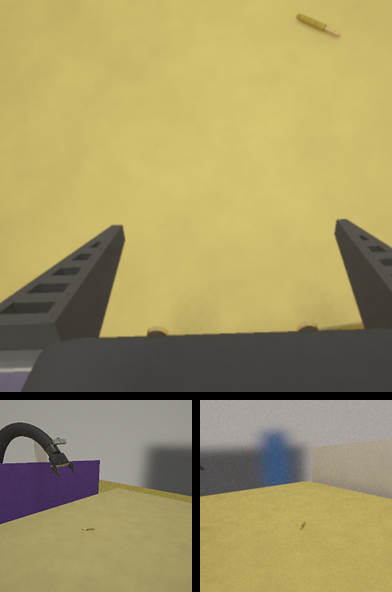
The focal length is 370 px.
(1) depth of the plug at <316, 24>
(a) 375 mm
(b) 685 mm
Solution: a
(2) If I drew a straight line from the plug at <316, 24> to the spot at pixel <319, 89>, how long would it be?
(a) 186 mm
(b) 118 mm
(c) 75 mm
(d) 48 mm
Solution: c
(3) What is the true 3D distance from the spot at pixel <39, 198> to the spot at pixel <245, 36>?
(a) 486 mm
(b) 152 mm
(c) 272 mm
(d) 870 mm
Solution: c
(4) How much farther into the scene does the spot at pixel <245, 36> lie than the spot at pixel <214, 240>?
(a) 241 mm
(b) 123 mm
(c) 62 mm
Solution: c
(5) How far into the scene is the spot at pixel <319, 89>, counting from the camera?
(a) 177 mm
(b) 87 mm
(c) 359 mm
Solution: c
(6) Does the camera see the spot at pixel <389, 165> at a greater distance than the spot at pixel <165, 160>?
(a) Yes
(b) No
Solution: b
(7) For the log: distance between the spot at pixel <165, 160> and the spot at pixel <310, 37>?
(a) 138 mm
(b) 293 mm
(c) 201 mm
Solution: c
